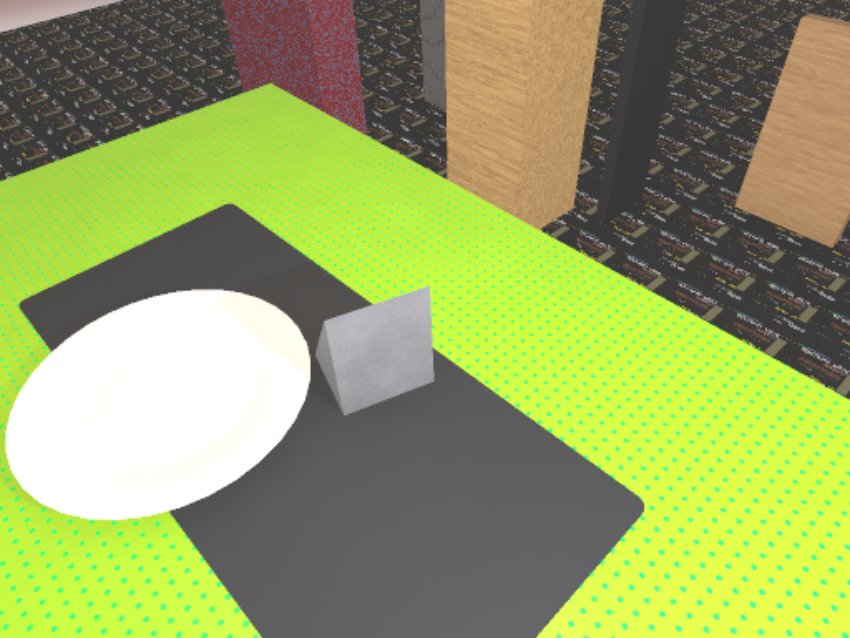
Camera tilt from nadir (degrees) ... 46
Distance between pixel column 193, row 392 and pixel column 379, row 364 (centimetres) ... 17.5
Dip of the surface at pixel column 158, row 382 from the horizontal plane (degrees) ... 0
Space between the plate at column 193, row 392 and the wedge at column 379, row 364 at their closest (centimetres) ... 0.7
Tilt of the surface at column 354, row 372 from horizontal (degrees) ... 90
